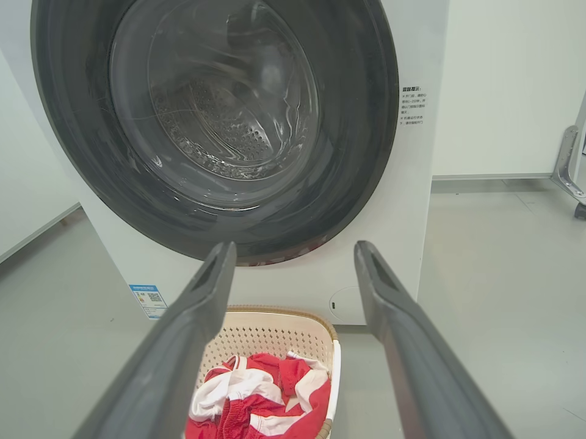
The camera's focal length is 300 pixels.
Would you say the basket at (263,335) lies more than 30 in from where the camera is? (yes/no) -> No
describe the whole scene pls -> A white front-loading washing machine with a big dark round door stands on a grey floor against pale surroundings. In front of it is a beige perforated basket holding red and white fabric. Two dark gripper fingers reach in from the bottom of the view.
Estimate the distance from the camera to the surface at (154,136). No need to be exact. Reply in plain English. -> It's roughly 20 in from the lens.
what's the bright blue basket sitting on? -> It's beige, not blue; on the floor.
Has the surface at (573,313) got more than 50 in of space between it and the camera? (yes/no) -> No
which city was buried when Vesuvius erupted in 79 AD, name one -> Pompeii was buried by the eruption of Vesuvius in 79 AD.
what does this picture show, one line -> A gripper's view of a front-loading washing machine with a basket of red and white laundry in front of it.
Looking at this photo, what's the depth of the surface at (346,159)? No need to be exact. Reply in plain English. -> Roughly 17 in.
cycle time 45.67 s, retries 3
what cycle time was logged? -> The logged cycle time was 45.67 s.
